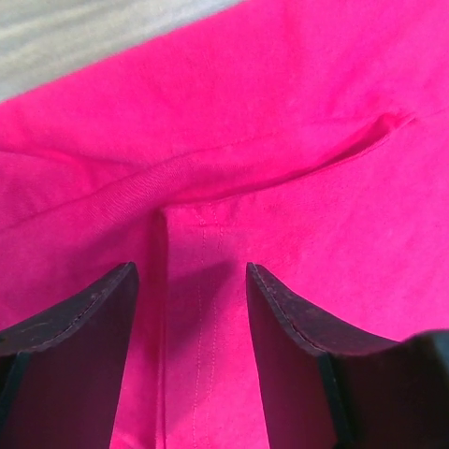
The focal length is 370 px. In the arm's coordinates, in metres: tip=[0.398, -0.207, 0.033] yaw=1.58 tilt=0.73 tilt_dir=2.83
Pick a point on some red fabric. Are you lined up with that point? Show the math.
Red fabric: pixel (313, 140)
Going straight down, the gripper lands at: (187, 264)
Offset right in the image ≈ 0.058 m
Offset up in the image ≈ 0.051 m
Image right, in the arm's axes = (cos(yaw), sin(yaw)) = (cos(1.58), sin(1.58)) = (-0.009, 1.000)
Image up, in the arm's axes = (-sin(yaw), cos(yaw)) = (-1.000, -0.009)
Move = offset right · image right + offset up · image up = 0.058 · (-0.009, 1.000) + 0.051 · (-1.000, -0.009) = (-0.052, 0.058) m
Target = tip + move = (0.398, -0.207) + (-0.052, 0.058) = (0.346, -0.149) m
Distance to move = √((-0.052)² + 0.058²) = 0.078 m
Lined up (within 0.02 m)? 0.078 ≥ 0.02, so no
